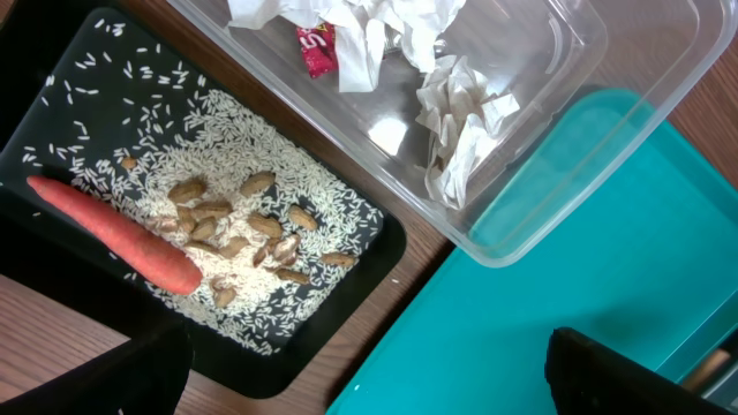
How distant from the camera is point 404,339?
344 millimetres

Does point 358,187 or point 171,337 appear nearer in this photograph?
point 171,337

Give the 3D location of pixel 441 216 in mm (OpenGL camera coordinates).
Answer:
(40, -4, -212)

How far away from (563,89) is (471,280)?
0.570 feet

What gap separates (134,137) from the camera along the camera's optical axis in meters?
0.261

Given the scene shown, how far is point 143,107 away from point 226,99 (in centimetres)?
5.6

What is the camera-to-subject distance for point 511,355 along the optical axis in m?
0.366

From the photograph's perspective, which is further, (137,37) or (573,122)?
(573,122)

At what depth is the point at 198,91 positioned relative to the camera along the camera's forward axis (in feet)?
0.848

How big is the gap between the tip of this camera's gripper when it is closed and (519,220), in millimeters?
162

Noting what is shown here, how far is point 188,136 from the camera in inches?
10.45

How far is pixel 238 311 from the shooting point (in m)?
0.312

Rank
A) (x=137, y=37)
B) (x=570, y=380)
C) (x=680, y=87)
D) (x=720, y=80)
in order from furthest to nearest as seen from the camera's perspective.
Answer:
(x=720, y=80), (x=137, y=37), (x=680, y=87), (x=570, y=380)

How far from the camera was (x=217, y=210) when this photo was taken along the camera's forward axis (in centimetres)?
27.6

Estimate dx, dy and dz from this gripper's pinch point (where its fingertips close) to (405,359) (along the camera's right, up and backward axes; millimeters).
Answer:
(34, -108, -256)

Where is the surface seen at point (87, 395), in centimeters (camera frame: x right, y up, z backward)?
(-4.7, -3.1, -6.2)

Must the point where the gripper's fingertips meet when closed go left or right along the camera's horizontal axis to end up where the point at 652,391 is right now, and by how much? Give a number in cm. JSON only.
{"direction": "right", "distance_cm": 4.9}

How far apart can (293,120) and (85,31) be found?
0.141 m

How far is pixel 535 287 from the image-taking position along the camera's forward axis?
346 mm

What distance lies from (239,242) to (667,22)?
309 millimetres

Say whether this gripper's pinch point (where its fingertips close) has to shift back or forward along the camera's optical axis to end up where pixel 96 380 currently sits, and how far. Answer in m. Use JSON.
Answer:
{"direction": "back", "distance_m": 0.031}

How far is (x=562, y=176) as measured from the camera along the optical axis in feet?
0.732

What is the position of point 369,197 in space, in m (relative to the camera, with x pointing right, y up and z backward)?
(-0.001, 0.009, -0.298)

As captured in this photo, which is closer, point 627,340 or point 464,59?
point 464,59

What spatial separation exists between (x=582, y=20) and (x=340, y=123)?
193mm

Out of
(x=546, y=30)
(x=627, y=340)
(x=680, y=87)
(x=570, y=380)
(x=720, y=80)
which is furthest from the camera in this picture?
(x=627, y=340)

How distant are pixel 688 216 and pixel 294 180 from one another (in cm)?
35.9
